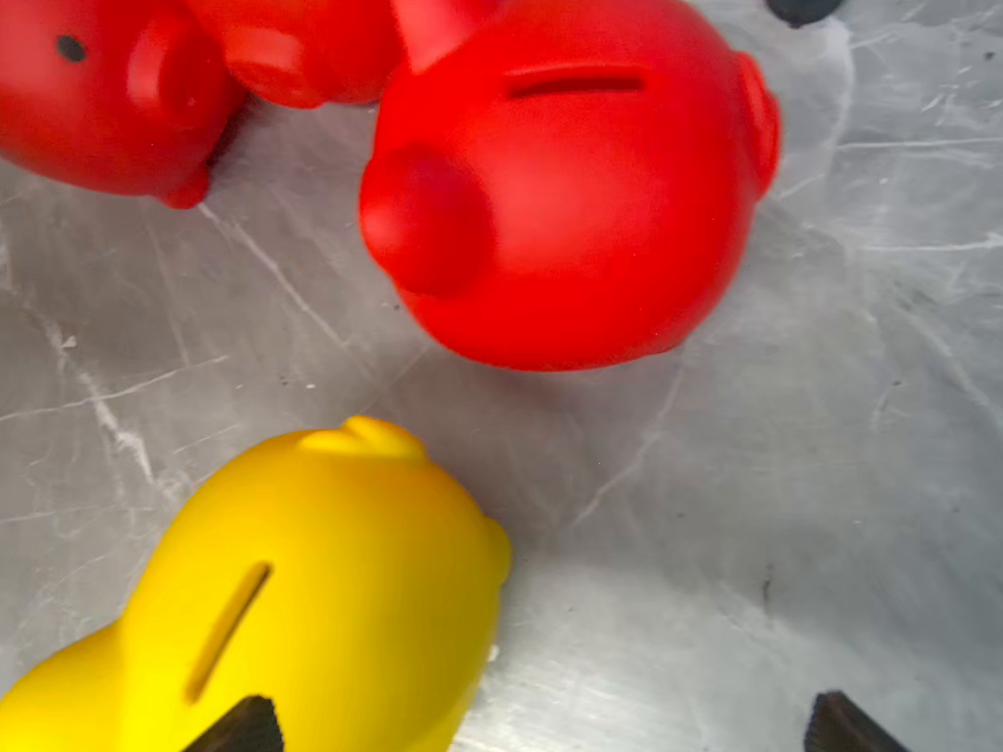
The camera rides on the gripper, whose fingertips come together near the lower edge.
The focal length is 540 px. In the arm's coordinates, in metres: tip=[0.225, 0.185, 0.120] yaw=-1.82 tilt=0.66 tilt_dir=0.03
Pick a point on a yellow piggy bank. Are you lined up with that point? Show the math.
Yellow piggy bank: at (315, 594)
Spot straight below the gripper: (608, 615)
Error right in the image ≈ -0.057 m
Error up in the image ≈ 0.017 m
Image right, in the arm's axes = (cos(yaw), sin(yaw)) = (cos(-1.82), sin(-1.82)) = (-0.247, -0.969)
Image up, in the arm's axes = (-sin(yaw), cos(yaw)) = (0.969, -0.247)
Move = error right × image right + error up × image up = -0.057 × (-0.247, -0.969) + 0.017 × (0.969, -0.247) = (0.031, 0.051) m
Target = tip + move = (0.225, 0.185) + (0.031, 0.051) = (0.256, 0.236) m
Length of the move = √(0.031² + 0.051²) = 0.060 m
Lined up (within 0.02 m)? 0.060 ≥ 0.02, so no
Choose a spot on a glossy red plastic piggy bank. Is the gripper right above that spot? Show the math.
Glossy red plastic piggy bank: at (294, 4)
Spot straight below the gripper: (608, 615)
Error right in the image ≈ -0.093 m
Error up in the image ≈ 0.188 m
Image right, in the arm's axes = (cos(yaw), sin(yaw)) = (cos(-1.82), sin(-1.82)) = (-0.247, -0.969)
Image up, in the arm's axes = (-sin(yaw), cos(yaw)) = (0.969, -0.247)
Move = error right × image right + error up × image up = -0.093 × (-0.247, -0.969) + 0.188 × (0.969, -0.247) = (0.205, 0.044) m
Target = tip + move = (0.225, 0.185) + (0.205, 0.044) = (0.430, 0.229) m
Length of the move = √(0.205² + 0.044²) = 0.210 m
Lined up (within 0.02 m)? 0.210 ≥ 0.02, so no
